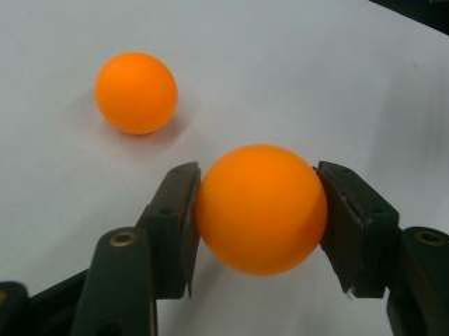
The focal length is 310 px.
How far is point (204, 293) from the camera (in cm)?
12.5
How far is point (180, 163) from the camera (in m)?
0.159
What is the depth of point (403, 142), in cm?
20.5
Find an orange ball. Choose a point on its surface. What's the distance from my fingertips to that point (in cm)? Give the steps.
Where the fingertips would meet: at (254, 188), depth ≈ 11.4 cm
Orange ball: at (260, 200), depth ≈ 6.9 cm
Ahead = object depth - fingertip depth = 6.9 - 11.4 = -4.5 cm
Right of the fingertips ≈ -0.3 cm
Down from the fingertips ≈ 0.0 cm
Distance = √(ahead² + right² + down²) = √((-4.5)² + (-0.3)² + 0.0²) = 4.5 cm
